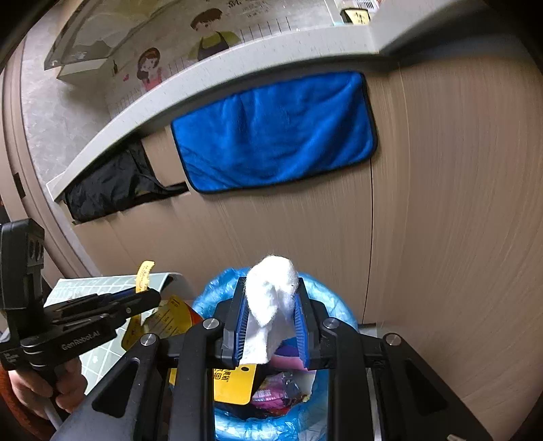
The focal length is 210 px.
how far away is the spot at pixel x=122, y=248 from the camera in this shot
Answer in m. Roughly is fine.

0.65 m

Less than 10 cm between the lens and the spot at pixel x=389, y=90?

nope

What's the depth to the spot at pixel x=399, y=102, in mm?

213 mm

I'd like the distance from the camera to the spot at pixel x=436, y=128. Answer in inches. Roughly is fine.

6 in

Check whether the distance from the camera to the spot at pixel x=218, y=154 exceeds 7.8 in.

yep

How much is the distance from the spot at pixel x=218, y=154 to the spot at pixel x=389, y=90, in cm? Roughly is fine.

31 cm

